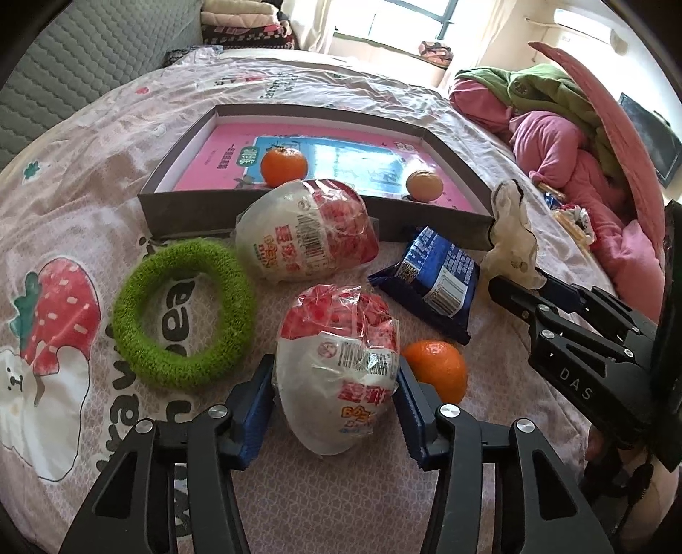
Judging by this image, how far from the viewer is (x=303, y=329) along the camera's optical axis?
9.4cm

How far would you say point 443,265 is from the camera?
0.495ft

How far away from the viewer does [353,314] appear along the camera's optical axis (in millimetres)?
97

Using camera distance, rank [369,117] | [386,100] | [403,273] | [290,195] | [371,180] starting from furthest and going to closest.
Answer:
[386,100] → [369,117] → [371,180] → [403,273] → [290,195]

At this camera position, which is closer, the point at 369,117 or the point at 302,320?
the point at 302,320

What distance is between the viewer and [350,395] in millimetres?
83

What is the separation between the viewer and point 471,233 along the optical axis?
0.20 meters

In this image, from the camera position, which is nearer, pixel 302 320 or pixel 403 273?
pixel 302 320

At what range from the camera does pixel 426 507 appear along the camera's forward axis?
0.287 ft

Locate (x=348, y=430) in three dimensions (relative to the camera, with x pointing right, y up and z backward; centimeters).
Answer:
(0.4, -4.9, -8.5)

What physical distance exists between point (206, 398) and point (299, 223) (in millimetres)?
92

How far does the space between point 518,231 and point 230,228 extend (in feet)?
0.61

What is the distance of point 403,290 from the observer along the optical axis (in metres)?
0.15

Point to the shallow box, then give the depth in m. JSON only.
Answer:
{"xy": [341, 214], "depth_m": 0.120}

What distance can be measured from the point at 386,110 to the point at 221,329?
54.4 cm

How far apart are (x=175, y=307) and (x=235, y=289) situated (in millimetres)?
43

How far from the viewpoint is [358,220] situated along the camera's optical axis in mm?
128

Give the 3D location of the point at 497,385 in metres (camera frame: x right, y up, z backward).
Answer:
(0.102, -0.059, -0.137)
